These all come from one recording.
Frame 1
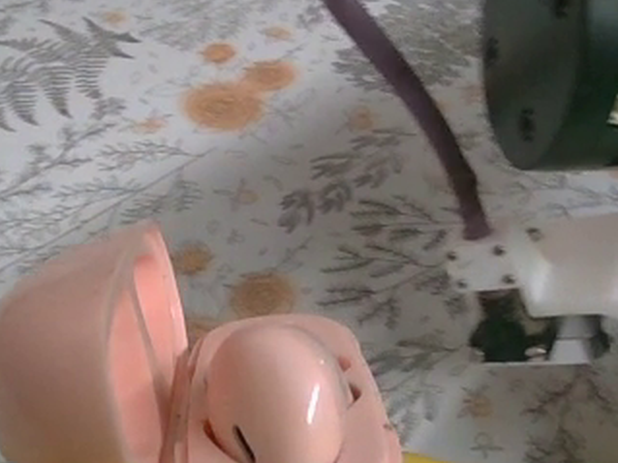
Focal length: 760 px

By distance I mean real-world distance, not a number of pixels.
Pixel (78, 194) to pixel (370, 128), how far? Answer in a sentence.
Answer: I'd say 0.160 metres.
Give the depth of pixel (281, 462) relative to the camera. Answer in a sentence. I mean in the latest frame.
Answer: I'd estimate 0.061 metres.
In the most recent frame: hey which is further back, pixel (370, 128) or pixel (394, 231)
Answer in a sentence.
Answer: It's pixel (370, 128).
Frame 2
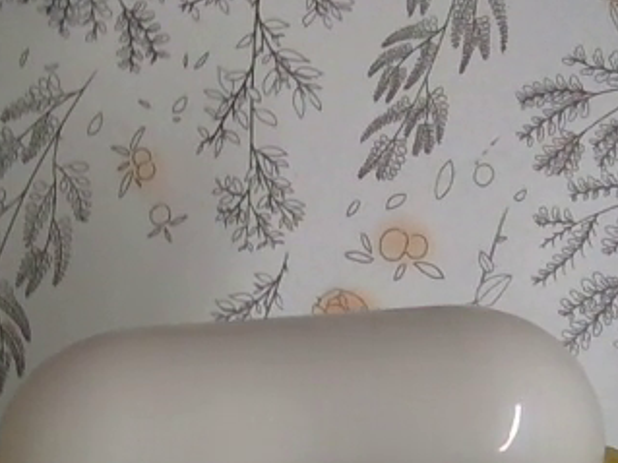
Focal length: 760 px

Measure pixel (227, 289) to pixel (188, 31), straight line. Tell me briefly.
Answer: About 0.073 metres apart.
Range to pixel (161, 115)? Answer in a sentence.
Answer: That's 0.206 metres.
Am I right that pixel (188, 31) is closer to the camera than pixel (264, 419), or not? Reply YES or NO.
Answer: NO.
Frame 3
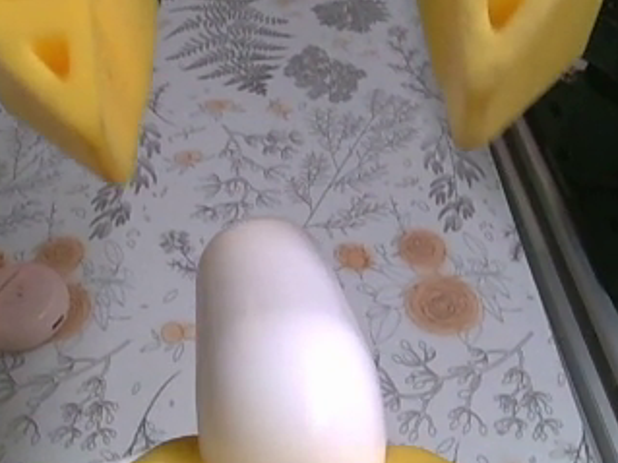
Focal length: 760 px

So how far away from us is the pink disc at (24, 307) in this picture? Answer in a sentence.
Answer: The pink disc at (24, 307) sits about 0.368 metres away.
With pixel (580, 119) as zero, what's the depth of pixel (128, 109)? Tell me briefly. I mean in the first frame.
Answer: by 0.279 metres
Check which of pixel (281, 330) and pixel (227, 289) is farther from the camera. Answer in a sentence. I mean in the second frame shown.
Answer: Pixel (227, 289) is the farther one.
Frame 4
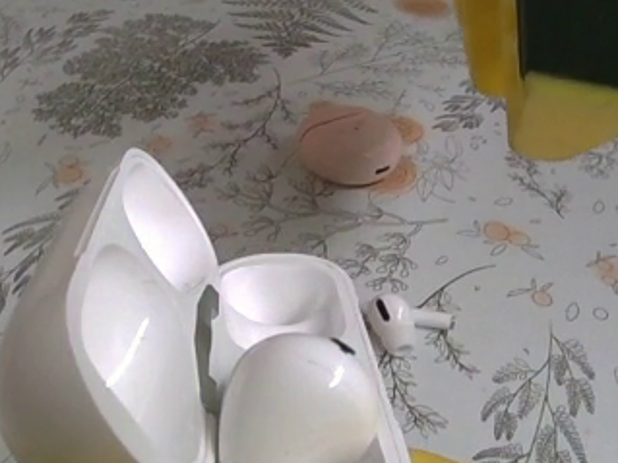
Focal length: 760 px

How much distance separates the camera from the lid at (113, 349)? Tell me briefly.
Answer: 0.065 metres from the camera.
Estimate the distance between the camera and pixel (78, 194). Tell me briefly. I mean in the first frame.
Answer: About 0.361 metres.
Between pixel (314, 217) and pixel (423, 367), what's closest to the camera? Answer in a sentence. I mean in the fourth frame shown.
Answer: The nearer one is pixel (423, 367).
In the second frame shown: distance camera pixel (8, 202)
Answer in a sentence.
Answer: The camera is 0.201 metres from pixel (8, 202).
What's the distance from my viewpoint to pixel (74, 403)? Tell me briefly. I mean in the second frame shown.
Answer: Estimated at 0.065 metres.
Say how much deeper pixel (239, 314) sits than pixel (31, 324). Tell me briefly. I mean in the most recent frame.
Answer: Around 0.038 metres deeper.
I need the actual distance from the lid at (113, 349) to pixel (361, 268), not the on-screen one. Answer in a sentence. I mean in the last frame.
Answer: They're about 0.243 metres apart.
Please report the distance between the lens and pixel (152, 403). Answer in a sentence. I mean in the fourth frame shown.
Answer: I'd say 0.066 metres.
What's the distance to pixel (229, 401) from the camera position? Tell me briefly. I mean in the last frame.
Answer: Roughly 0.070 metres from the viewpoint.
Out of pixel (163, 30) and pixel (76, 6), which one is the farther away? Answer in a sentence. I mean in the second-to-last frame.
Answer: The more distant is pixel (163, 30).
